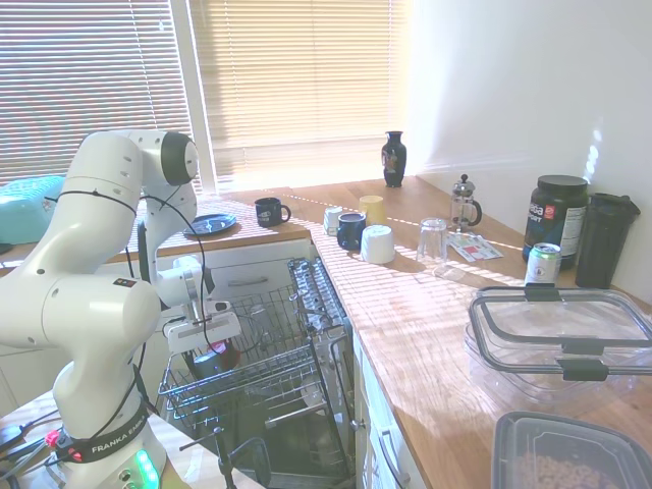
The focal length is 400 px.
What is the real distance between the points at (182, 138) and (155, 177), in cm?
9.0
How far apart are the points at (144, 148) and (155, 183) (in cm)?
7.0
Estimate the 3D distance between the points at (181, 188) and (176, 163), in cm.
14.6
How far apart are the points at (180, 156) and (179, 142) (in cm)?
2.8
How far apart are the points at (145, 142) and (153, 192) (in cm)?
15.0
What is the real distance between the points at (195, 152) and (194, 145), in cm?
1.6
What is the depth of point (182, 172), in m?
0.742
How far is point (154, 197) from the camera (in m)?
0.859
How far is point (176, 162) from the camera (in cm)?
72.9
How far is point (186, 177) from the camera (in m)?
0.756
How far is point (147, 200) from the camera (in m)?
0.879
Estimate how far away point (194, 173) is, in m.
0.770
